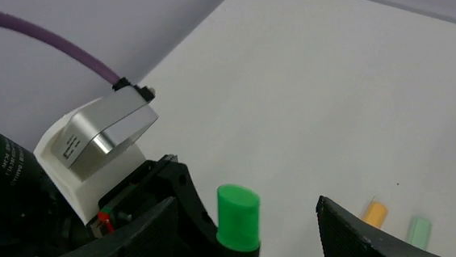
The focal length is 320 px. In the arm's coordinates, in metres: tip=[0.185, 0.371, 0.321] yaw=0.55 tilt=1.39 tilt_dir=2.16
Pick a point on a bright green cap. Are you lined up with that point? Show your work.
Bright green cap: at (238, 202)
Spot straight below the gripper: (255, 223)
Offset right in the image ≈ -0.007 m
Offset up in the image ≈ 0.008 m
Image right, in the arm's axes = (cos(yaw), sin(yaw)) = (cos(0.55), sin(0.55)) = (0.853, 0.523)
Image up, in the arm's axes = (-sin(yaw), cos(yaw)) = (-0.523, 0.853)
Move = offset right × image right + offset up × image up = -0.007 × (0.853, 0.523) + 0.008 × (-0.523, 0.853) = (-0.010, 0.003) m
Goal = tip + move = (0.185, 0.371) + (-0.010, 0.003) = (0.175, 0.374) m
Length of the move = √((-0.010)² + 0.003²) = 0.010 m
Lined up (within 0.02 m)? 0.010 < 0.02, so yes
